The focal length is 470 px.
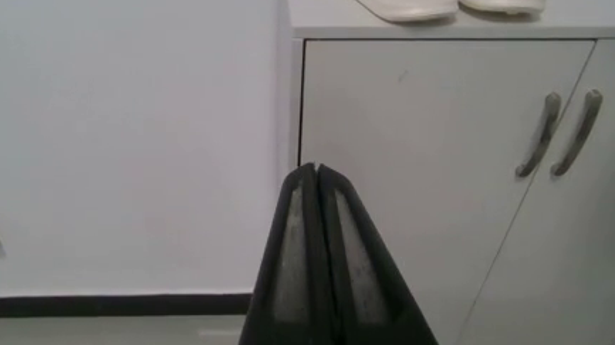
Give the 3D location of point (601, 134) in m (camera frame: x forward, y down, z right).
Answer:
(0.368, -0.029, 0.223)

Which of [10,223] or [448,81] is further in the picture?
[10,223]

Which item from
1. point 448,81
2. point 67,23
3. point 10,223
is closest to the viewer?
point 448,81

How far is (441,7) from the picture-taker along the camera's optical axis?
0.950 ft

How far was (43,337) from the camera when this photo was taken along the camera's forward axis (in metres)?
0.699

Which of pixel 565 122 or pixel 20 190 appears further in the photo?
pixel 20 190

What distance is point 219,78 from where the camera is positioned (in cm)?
52.4

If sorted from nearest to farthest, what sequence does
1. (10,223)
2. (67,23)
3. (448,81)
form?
(448,81) < (67,23) < (10,223)

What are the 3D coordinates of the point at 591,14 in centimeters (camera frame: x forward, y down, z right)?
(33.0, -10.6, 19.1)

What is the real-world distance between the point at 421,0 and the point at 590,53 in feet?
0.413

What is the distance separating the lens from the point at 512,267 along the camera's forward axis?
17.75 inches

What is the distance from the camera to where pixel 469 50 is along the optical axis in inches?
12.19

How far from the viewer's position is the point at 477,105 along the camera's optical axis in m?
0.336

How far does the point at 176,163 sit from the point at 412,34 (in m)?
0.376

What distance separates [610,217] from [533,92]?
174 mm

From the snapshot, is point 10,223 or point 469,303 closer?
point 469,303

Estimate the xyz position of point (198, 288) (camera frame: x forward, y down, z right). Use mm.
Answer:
(725, 188, -178)

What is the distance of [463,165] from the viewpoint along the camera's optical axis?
36.6 cm

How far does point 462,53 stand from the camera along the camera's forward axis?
310 mm

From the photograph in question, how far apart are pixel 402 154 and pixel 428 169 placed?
0.028 m

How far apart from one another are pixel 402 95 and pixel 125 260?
0.522 meters

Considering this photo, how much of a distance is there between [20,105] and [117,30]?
0.153 metres

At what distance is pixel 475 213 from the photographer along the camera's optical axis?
40.1 centimetres
